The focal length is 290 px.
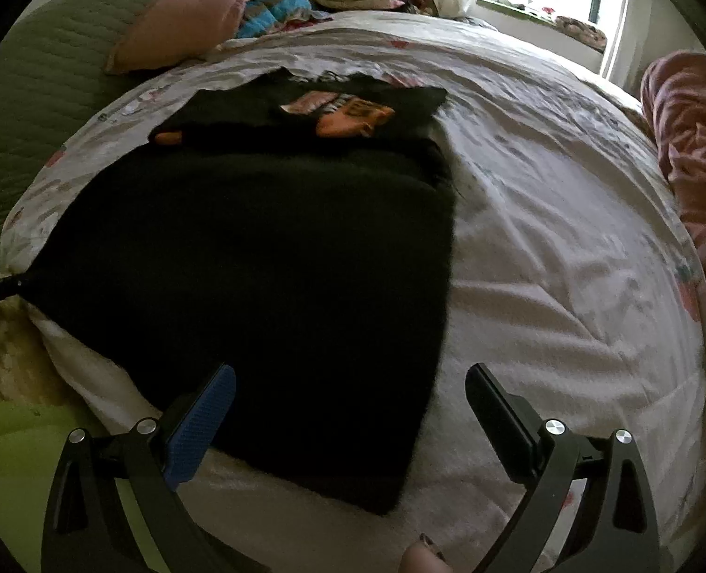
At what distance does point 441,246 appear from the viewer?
6.31 inches

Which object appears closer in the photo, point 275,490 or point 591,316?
point 275,490

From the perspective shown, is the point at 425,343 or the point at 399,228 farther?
the point at 399,228

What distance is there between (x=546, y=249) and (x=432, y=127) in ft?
0.571

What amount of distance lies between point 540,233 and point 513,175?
8.2 cm

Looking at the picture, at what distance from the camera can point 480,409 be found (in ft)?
0.302

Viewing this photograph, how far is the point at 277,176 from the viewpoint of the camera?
0.200m

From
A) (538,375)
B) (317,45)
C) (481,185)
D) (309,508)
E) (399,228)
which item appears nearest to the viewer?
(309,508)

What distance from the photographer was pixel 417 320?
13.5 centimetres

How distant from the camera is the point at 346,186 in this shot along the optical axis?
19.3 cm

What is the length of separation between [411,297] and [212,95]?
0.467 meters

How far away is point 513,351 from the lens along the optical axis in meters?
0.132

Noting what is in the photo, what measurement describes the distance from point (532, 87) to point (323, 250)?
570mm

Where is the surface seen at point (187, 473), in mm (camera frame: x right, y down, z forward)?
(-48, 55, 60)

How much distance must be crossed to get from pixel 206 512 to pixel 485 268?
0.209 metres

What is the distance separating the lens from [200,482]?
0.105m

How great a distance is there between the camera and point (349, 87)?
0.327 metres

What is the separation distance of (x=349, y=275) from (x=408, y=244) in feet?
0.132

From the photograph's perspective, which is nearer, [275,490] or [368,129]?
[275,490]

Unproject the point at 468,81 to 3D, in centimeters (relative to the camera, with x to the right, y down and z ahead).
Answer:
(18.8, -33.4, 35.0)

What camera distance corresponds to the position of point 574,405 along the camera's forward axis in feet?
0.359

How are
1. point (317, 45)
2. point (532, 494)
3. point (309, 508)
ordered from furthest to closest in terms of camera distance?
1. point (317, 45)
2. point (309, 508)
3. point (532, 494)

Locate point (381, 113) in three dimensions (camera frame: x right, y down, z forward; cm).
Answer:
(3.0, -17.8, 25.4)
